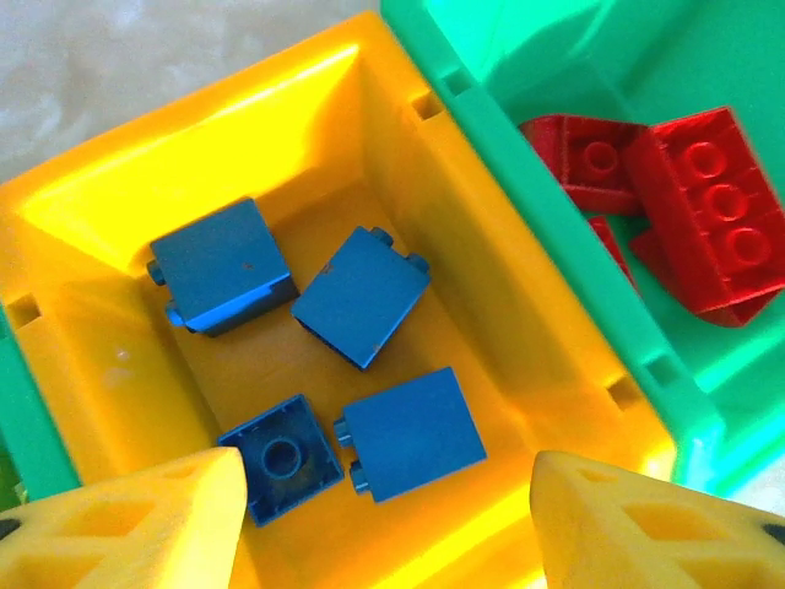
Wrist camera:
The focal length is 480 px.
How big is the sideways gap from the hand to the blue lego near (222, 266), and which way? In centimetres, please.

Left: 5.6 cm

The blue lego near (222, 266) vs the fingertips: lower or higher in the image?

Higher

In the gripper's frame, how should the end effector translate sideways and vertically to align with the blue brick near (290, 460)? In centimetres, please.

Left: 3.2 cm, down: 4.6 cm

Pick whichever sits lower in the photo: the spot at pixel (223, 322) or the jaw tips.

The jaw tips

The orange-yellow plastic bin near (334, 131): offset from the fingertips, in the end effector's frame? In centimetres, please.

Left: 1.8 cm, up: 5.1 cm, forward: 10.1 cm

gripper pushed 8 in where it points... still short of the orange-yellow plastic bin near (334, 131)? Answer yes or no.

No

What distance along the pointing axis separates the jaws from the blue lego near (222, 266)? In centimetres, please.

~8.0 cm

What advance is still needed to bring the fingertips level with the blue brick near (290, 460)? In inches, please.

~2.0 in

